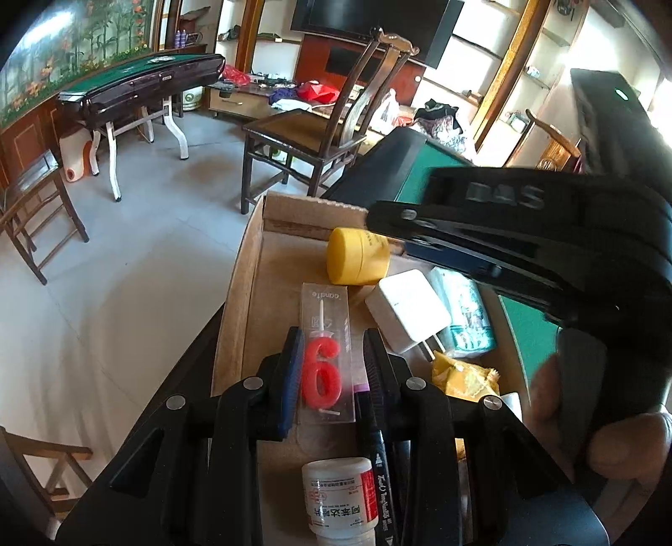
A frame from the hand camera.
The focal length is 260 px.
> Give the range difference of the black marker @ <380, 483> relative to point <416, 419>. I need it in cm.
about 3.1cm
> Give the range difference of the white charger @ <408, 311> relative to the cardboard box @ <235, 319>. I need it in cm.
about 3.6cm
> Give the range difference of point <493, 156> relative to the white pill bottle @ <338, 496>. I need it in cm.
about 157.5cm
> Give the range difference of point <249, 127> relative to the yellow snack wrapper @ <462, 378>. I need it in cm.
about 78.0cm
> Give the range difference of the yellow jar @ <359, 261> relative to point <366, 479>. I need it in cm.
about 7.6cm
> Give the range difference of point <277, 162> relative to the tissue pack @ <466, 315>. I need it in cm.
about 84.2cm
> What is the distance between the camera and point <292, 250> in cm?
about 18.8cm
